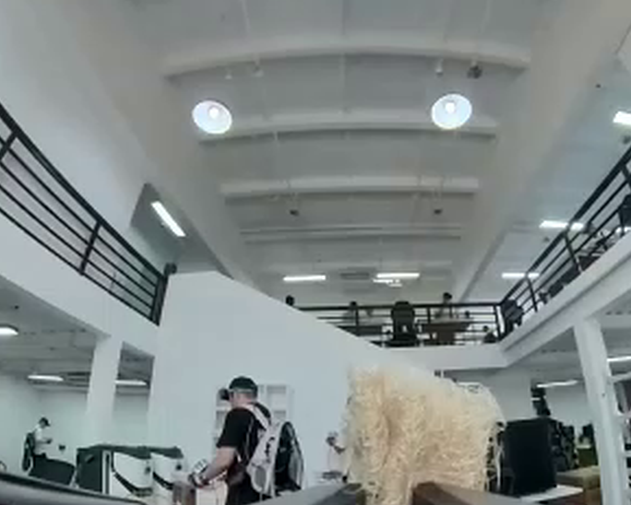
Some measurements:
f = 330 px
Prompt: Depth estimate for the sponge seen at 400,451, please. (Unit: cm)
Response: approximately 9cm

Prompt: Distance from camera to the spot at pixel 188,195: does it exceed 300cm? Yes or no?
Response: yes

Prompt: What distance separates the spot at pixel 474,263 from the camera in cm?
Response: approximately 605cm

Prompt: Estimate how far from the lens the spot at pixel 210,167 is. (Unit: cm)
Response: approximately 585cm

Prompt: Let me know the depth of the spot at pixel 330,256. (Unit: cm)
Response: approximately 724cm

